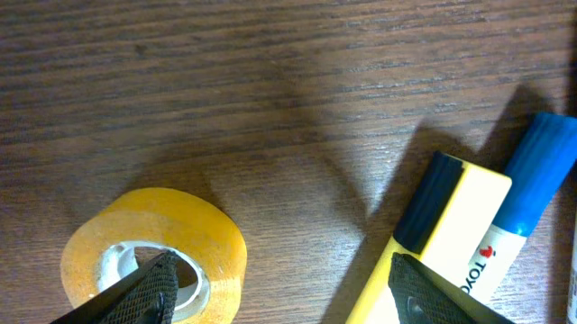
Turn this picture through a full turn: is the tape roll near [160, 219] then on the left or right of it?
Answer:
Left
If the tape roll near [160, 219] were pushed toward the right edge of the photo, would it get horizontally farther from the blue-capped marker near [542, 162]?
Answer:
No
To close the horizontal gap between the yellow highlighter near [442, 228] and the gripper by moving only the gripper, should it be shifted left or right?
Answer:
Right
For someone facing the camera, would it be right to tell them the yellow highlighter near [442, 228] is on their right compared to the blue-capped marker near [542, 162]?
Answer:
Yes
